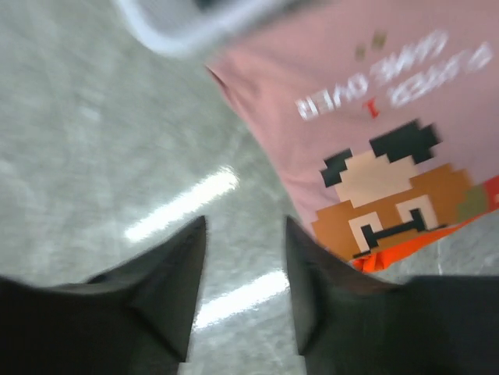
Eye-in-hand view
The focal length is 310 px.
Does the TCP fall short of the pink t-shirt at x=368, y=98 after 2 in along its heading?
yes
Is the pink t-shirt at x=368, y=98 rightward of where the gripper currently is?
yes
